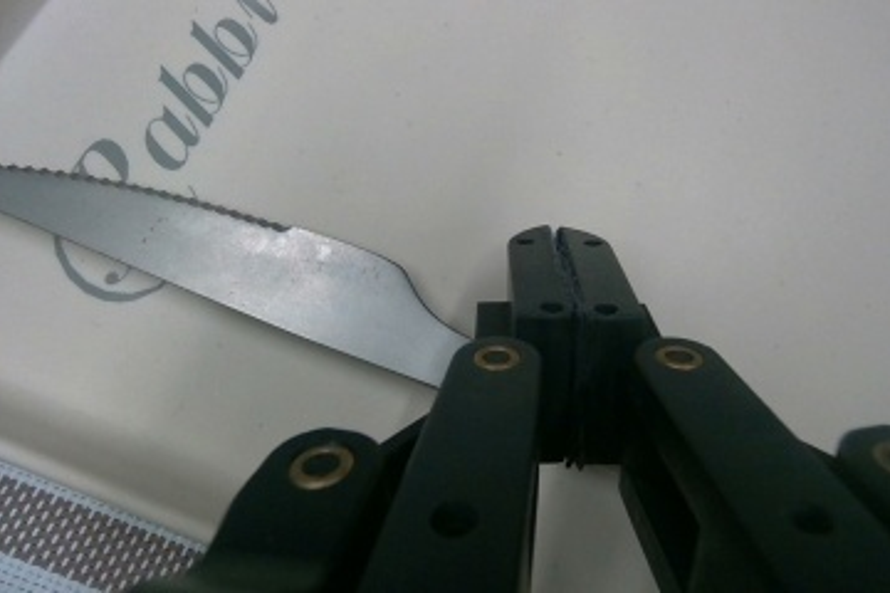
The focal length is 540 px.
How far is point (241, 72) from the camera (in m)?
0.122
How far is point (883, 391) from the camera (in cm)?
11.1
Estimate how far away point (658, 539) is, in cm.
6.8
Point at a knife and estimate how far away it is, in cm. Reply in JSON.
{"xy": [315, 285], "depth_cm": 11.0}
